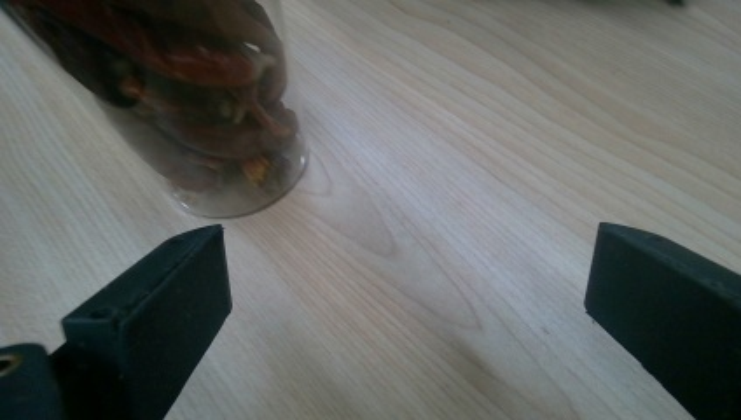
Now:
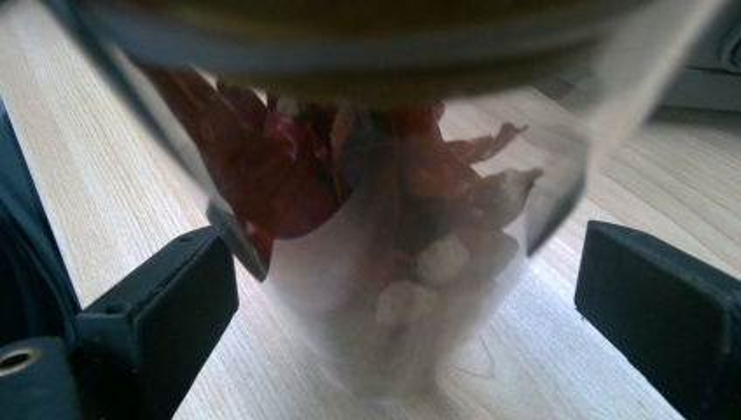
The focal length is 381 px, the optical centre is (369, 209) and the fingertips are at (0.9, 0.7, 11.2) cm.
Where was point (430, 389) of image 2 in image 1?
[269, 208]
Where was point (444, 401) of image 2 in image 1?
[282, 216]
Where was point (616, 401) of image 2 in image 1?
[437, 204]
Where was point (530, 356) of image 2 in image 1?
[366, 175]
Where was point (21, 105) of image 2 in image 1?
out of view
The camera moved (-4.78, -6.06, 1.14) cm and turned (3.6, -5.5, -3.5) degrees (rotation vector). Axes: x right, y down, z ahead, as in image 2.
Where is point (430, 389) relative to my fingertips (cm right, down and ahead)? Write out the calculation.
In image 1: (269, 208)
Lens distortion: small
Without the rotation = (269, 208) rotated by (-3.6, 5.5, 3.5) degrees = (307, 227)
Disparity in y = 227 - 389 = -162 px
Pixels from centre = 227 - 209 = 18 px
Depth = (focal length · move down - pixels from centre · move ahead) / disparity = (381 · (-6.06) - 18 · 1.14) / (-162) = (-2308.86 - 20.52) / (-162) = -2329.38 / (-162) = 14.4 cm
Right of the camera = (x - centre x) · depth / focal length = (430 - 369) · 14.4 / 381 = 2.3 cm
Down from the camera = (y - centre y) · depth / focal length = (389 - 209) · 14.4 / 381 = 6.8 cm
Offset = (right, down, depth) - fingertips = (2.3, 6.8, 14.4) - (0.9, 0.7, 11.2) = (1.4, 6.1, 3.2) cm
Between the fingers? no
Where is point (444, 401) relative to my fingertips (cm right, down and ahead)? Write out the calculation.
In image 1: (282, 216)
Lens distortion: small
Without the rotation = (282, 216) rotated by (-3.6, 5.5, 3.5) degrees = (319, 236)
Disparity in y = 236 - 401 = -165 px
Pixels from centre = 236 - 209 = 27 px
Depth = (focal length · move down - pixels from centre · move ahead) / disparity = (381 · (-6.06) - 27 · 1.14) / (-165) = (-2308.86 - 30.78) / (-165) = -2339.64 / (-165) = 14.2 cm
Right of the camera = (x - centre x) · depth / focal length = (444 - 369) · 14.2 / 381 = 2.8 cm
Down from the camera = (y - centre y) · depth / focal length = (401 - 209) · 14.2 / 381 = 7.2 cm
Offset = (right, down, depth) - fingertips = (2.8, 7.2, 14.2) - (0.9, 0.7, 11.2) = (1.9, 6.5, 3.0) cm
Between the fingers? no
